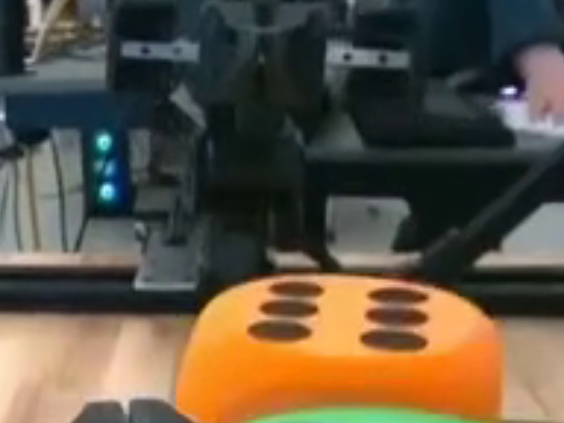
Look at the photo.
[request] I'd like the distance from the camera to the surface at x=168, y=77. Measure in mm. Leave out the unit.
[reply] 609
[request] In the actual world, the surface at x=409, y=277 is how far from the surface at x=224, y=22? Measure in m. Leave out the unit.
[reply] 0.297
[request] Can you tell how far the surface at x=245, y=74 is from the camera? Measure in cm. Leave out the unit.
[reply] 55.0
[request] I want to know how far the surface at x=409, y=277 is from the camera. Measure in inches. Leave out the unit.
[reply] 30.8
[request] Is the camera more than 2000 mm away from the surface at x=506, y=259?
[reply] no
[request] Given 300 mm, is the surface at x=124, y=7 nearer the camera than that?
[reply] no
